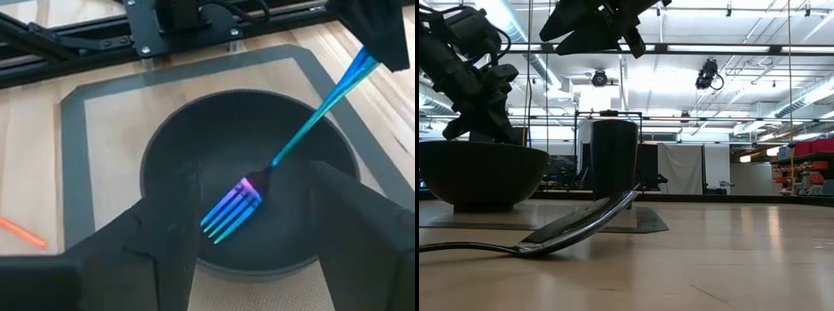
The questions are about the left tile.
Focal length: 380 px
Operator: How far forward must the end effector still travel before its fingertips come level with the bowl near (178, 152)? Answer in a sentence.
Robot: The approach-axis offset between the TCP and the bowl near (178, 152) is 17.3 centimeters.
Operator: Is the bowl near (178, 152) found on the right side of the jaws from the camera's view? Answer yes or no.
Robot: no
